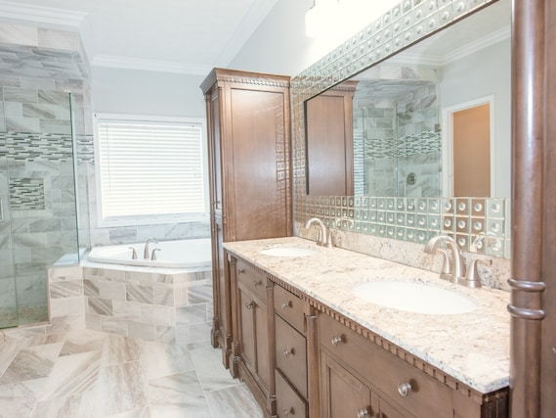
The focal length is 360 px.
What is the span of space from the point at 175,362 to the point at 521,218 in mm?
2507

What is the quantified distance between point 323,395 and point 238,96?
1.84 metres

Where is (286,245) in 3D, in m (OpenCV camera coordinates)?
(0.05, 0.23, 2.25)

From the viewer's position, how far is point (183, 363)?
253cm

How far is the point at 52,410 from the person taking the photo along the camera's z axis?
1.99m

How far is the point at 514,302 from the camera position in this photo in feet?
1.94

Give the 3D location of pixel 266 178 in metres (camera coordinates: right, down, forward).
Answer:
(-0.08, -0.21, 2.47)

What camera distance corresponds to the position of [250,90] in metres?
2.39

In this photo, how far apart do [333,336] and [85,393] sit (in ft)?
6.05

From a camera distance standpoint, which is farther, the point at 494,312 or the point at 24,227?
the point at 24,227

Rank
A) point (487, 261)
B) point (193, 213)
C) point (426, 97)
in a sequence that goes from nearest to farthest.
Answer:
point (487, 261), point (426, 97), point (193, 213)

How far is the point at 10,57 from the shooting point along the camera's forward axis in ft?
10.0

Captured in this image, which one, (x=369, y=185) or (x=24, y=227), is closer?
(x=369, y=185)

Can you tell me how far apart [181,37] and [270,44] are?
1.05 meters

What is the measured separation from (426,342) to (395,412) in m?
0.23

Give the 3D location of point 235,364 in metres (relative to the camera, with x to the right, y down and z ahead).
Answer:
(-0.27, 0.99, 2.27)

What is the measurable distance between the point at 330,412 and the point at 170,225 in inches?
131

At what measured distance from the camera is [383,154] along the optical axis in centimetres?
167

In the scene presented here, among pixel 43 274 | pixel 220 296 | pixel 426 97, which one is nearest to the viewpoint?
pixel 426 97

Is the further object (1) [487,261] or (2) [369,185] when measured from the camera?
(2) [369,185]

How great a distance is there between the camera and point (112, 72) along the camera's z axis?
12.6 ft

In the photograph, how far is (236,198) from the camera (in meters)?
2.38

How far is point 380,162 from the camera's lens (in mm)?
1702
